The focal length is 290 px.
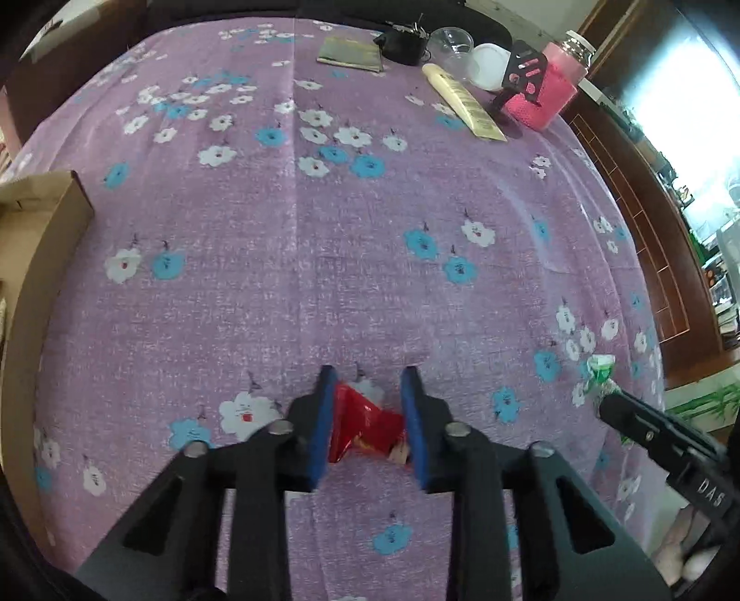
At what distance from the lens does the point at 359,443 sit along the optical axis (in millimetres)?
107

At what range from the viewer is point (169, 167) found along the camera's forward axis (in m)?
0.140

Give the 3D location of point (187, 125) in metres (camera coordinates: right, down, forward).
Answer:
(-0.139, -0.139, 0.155)

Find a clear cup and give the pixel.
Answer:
(448,44)

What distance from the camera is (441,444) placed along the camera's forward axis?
0.073 m

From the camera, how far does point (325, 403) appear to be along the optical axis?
8.9 cm

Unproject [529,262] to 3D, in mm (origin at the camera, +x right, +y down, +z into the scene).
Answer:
(122, -32, 187)

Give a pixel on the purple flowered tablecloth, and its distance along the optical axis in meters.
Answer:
(323,241), 0.149 meters

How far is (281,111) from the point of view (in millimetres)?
179

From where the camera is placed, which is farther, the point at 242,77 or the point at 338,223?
the point at 242,77

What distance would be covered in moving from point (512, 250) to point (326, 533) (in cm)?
21.0

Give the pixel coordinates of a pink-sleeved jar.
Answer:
(555, 88)

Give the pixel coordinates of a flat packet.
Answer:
(351, 53)

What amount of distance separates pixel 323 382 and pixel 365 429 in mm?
27

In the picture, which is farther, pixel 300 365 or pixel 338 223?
pixel 338 223

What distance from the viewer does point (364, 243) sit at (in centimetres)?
15.5

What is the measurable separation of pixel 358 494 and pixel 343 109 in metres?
0.267

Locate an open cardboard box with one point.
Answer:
(41,258)

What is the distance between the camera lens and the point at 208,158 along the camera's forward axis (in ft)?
0.487

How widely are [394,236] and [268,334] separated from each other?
0.090 m

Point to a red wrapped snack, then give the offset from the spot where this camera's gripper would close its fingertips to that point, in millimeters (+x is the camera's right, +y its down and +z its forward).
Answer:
(365, 427), offset (-1, 14, -25)

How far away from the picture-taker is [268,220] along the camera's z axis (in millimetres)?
144

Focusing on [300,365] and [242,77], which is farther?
[242,77]
